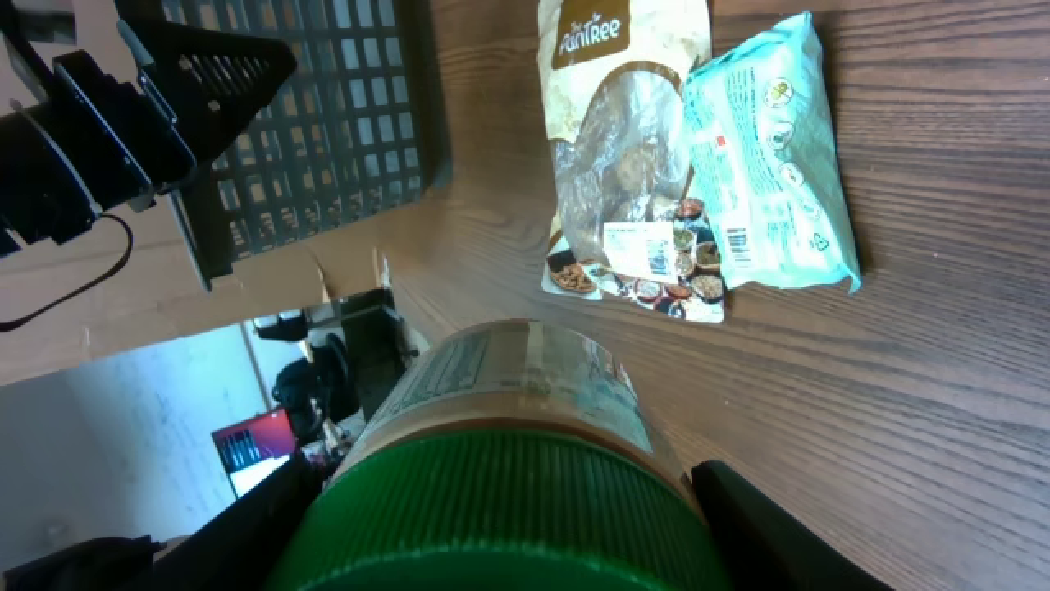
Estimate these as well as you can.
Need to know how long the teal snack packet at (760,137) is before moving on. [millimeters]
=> Approx. 124 millimetres
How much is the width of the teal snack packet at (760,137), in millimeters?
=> Approx. 69 millimetres
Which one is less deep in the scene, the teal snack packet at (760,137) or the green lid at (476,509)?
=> The green lid
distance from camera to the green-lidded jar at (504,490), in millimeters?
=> Approx. 62 millimetres
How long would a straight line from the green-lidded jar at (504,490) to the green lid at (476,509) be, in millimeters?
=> Approx. 4 millimetres
